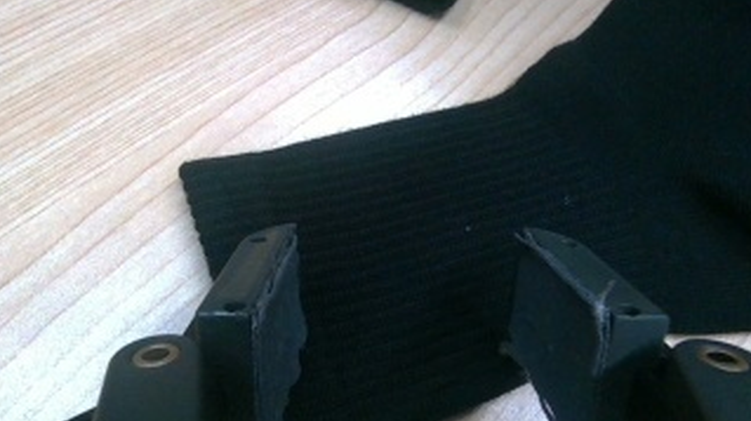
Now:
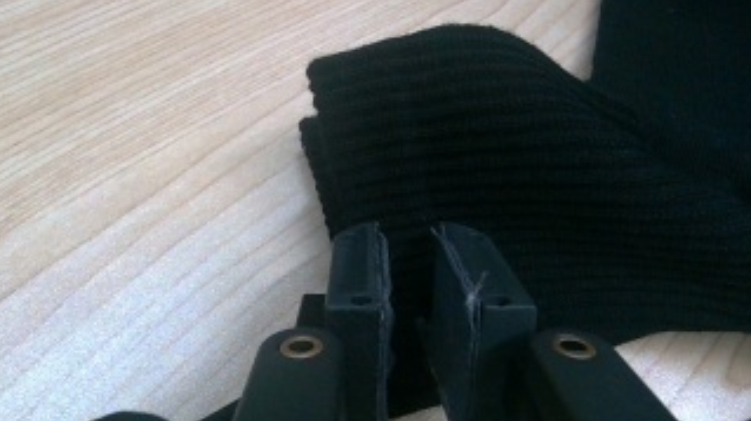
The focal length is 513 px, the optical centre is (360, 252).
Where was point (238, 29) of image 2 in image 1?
[121, 73]
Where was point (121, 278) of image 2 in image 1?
out of view
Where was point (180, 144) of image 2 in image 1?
[59, 206]
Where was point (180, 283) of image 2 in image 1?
[61, 361]
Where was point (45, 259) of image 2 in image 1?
out of view
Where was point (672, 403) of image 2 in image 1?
out of view
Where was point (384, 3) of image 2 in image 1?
[277, 32]
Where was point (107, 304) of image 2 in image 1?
out of view
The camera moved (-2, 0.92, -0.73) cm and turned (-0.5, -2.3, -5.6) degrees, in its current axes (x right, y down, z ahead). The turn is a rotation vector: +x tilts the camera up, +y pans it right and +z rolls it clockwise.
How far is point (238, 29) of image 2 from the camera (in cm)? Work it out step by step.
Same point in image 1: (121, 73)
Lens distortion: small
Without the rotation = (121, 73) rotated by (0.5, 2.3, 5.6) degrees = (163, 50)
Shift in x = 163 - 238 = -75 px
Pixels from centre = 163 - 360 = -197 px
Depth = (focal length * move right - pixels from centre * move ahead) / shift = (513 * (-2) - (-197) * (-0.73)) / (-75) = (-1026 - 143.81) / (-75) = -1169.81 / (-75) = 15.6 cm
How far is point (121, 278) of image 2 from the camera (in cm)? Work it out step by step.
Same point in image 1: out of view, so can't triangulate
Depth ≈ 12.1 cm
